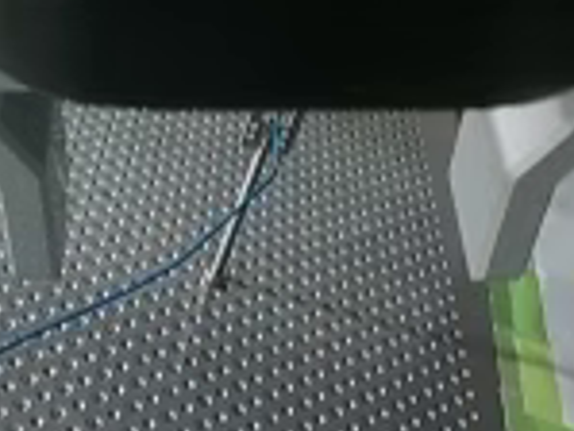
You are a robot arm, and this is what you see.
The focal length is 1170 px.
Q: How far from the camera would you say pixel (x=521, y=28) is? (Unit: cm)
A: Approx. 9.6 centimetres.
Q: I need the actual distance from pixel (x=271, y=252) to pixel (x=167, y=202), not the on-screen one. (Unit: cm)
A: Approx. 8.1 centimetres.
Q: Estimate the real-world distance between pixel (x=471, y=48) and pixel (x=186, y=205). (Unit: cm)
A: Approx. 73.2 centimetres.
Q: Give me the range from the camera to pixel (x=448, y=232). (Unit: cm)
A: Approx. 91.2 centimetres.
